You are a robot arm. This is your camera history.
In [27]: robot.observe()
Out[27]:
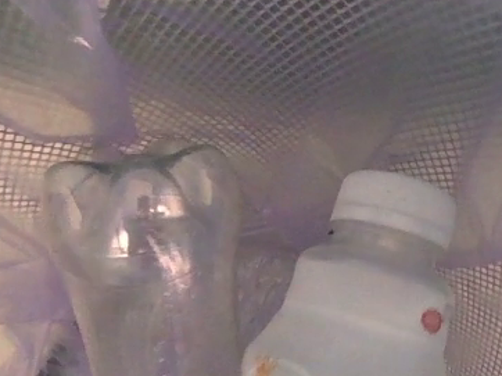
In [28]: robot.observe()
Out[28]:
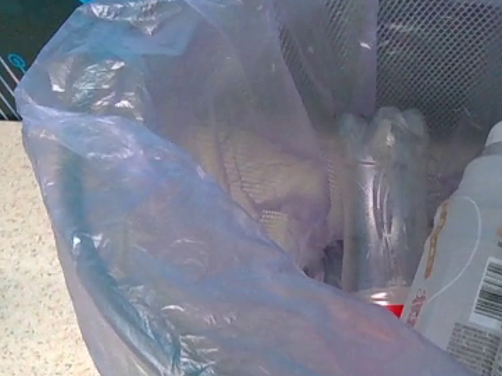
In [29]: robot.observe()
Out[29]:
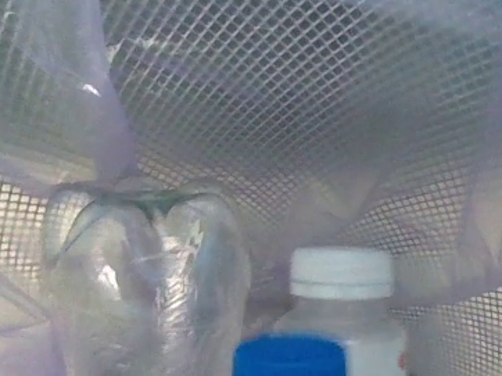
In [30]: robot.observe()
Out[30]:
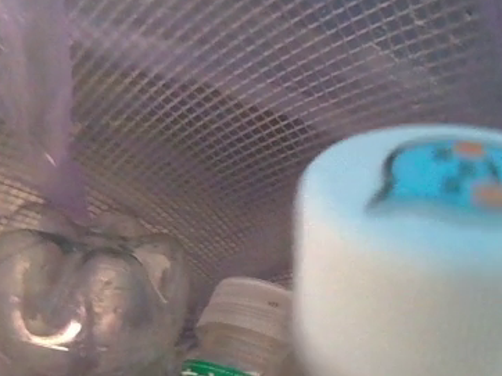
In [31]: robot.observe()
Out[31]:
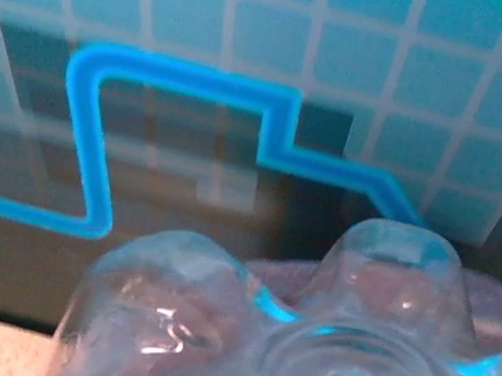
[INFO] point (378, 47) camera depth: 229 millimeters
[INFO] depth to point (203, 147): 294 millimeters
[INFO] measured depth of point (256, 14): 235 millimeters
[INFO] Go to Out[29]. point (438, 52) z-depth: 132 millimeters
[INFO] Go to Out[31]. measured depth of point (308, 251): 327 millimeters
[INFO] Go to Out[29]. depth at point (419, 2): 123 millimeters
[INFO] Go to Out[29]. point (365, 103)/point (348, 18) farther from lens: point (365, 103)
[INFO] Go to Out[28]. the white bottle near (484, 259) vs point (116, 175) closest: point (116, 175)
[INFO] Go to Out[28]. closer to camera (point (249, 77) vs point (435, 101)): point (249, 77)
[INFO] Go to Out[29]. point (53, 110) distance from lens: 151 millimeters
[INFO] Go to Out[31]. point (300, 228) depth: 314 millimeters
